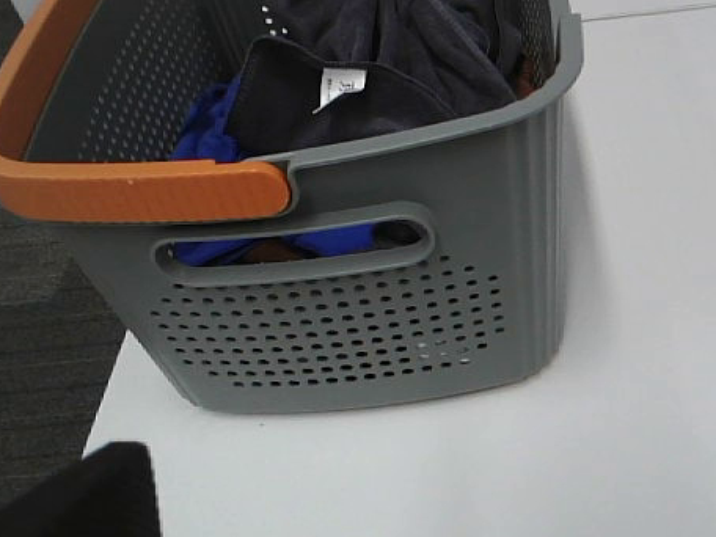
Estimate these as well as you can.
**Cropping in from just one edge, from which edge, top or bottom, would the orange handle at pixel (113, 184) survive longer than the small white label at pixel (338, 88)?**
top

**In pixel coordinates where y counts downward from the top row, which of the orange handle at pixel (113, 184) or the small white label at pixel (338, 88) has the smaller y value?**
the small white label

